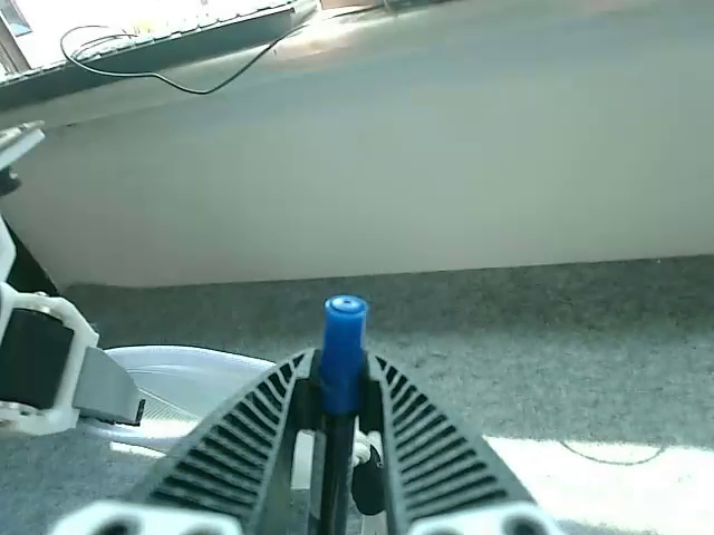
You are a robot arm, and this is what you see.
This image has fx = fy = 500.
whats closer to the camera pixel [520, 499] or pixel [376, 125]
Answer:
pixel [520, 499]
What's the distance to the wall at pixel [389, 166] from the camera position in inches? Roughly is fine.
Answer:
~20 inches
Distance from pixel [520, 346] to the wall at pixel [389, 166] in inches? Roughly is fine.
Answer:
~8 inches
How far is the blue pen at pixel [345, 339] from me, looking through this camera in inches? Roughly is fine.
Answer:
~4 inches
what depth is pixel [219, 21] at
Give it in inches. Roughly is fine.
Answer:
~18 inches
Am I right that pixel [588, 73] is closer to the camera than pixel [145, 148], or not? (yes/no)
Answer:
yes
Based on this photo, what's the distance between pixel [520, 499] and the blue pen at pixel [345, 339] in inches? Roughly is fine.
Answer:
~2 inches
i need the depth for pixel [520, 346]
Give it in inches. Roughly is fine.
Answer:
~18 inches
